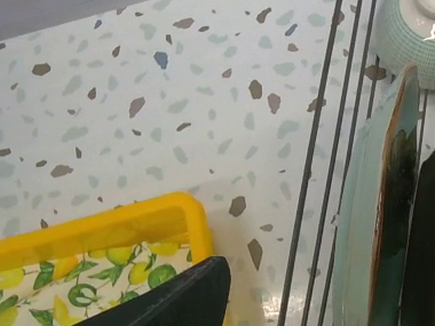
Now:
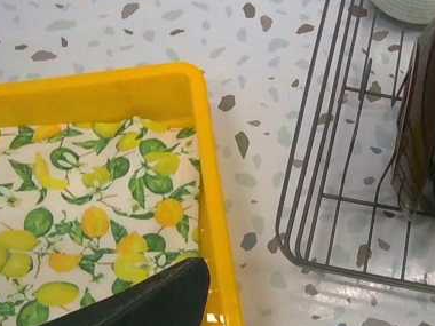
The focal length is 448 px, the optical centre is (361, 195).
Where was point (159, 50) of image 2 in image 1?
[167, 151]
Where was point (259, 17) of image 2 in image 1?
[266, 97]
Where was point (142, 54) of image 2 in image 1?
[151, 157]
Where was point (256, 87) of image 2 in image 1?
[267, 184]
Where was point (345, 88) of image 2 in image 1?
hidden
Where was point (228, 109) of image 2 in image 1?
[239, 213]
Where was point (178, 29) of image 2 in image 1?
[184, 122]
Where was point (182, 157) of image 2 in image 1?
hidden
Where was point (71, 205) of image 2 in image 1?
out of view
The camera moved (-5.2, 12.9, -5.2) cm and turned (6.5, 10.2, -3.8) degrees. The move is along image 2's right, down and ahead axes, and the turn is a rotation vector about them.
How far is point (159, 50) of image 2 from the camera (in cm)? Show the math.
Same point in image 1: (167, 151)
Lens distortion: small
With the camera's turn undone = (167, 151) rotated by (-6.5, -10.2, 3.8) degrees = (67, 183)
Disparity in y = 183 - 50 = 133 px
Pixels from centre = 183 - 195 = -12 px
Depth = (focal length * move down - pixels from centre * move ahead) / disparity = (448 * 12.9 - (-12) * (-5.2)) / 133 = (5779.2 - 62.4) / 133 = 5716.8 / 133 = 43.0 cm
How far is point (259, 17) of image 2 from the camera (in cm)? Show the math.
Same point in image 1: (266, 97)
Lens distortion: small
With the camera's turn undone = (266, 97) rotated by (-6.5, -10.2, 3.8) degrees = (187, 136)
Disparity in y = 136 - 17 = 119 px
Pixels from centre = 136 - 195 = -59 px
Depth = (focal length * move down - pixels from centre * move ahead) / disparity = (448 * 12.9 - (-59) * (-5.2)) / 119 = (5779.2 - 306.8) / 119 = 5472.4 / 119 = 46.0 cm
